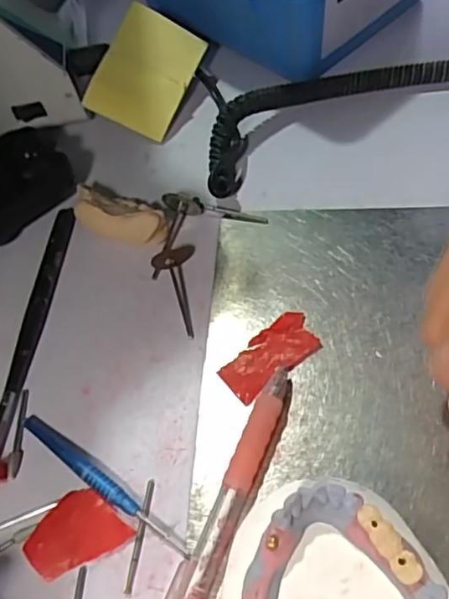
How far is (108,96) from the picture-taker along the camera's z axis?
34.3 cm

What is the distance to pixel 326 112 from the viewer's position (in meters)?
0.349

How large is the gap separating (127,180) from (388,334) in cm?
17.7

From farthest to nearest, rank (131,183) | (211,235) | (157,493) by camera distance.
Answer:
1. (131,183)
2. (211,235)
3. (157,493)

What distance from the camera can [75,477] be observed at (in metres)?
0.240

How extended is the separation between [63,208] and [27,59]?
82 millimetres

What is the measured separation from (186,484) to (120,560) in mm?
39

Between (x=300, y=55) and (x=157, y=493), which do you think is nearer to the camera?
(x=157, y=493)

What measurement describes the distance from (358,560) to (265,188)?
0.200m

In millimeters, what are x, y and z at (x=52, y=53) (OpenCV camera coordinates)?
(-97, -139, 338)

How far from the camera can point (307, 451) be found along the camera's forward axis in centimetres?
23.1

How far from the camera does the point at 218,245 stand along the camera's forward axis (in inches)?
11.88

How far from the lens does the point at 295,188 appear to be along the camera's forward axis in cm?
31.6

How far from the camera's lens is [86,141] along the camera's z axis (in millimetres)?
358

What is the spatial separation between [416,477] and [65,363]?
6.68 inches

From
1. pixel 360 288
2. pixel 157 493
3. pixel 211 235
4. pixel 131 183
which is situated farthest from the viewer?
pixel 131 183

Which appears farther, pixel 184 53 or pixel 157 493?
pixel 184 53

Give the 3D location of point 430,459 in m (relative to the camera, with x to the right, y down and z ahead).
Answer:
(0.084, 0.066, 0.220)

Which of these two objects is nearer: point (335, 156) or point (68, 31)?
point (335, 156)

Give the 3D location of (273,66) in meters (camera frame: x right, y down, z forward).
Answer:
(0.031, -0.144, 0.359)

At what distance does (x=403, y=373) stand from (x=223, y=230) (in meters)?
0.124

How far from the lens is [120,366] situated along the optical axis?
270mm

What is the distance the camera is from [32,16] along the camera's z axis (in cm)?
33.8
